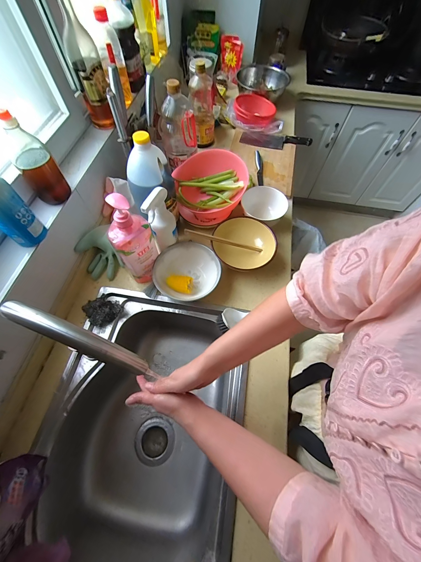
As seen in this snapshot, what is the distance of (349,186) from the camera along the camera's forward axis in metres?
1.595

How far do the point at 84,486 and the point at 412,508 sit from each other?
0.681m

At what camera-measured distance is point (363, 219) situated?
69.33 inches

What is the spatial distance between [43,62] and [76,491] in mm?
976

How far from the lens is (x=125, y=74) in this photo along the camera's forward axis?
671mm

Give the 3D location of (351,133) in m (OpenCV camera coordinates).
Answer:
(0.785, -0.820, 1.286)

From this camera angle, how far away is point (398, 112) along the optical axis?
1137 millimetres

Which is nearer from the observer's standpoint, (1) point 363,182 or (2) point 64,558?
(2) point 64,558

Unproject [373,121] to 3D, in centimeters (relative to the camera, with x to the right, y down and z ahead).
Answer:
(84.5, -82.7, 119.9)

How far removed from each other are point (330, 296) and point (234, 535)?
50.2cm

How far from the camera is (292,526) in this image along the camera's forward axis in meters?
0.241

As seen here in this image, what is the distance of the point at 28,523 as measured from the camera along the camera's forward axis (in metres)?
0.443

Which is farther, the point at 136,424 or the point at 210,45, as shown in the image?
the point at 210,45

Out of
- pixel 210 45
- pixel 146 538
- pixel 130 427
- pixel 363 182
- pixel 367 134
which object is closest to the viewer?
pixel 146 538

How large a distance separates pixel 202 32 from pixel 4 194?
1079 millimetres

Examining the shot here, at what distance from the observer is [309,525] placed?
23.4cm

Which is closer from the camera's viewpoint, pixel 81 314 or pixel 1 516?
pixel 1 516

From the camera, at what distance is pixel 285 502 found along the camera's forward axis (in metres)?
0.267

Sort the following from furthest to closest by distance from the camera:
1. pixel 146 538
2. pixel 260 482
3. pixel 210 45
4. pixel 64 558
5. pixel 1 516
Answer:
pixel 210 45 → pixel 146 538 → pixel 64 558 → pixel 1 516 → pixel 260 482

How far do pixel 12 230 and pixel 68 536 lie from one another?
62.6cm

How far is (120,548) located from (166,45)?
4.897 ft

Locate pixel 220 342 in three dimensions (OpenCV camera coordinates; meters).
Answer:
(0.017, 0.102, 0.386)

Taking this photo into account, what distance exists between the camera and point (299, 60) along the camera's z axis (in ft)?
3.895
